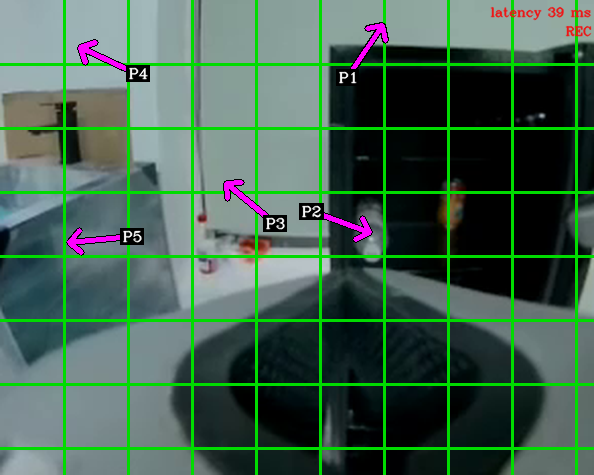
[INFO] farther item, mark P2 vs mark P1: mark P1
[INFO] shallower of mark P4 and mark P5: mark P5
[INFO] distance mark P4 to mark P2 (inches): 37.7
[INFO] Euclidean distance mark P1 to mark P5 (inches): 39.1
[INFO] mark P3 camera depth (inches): 42.6
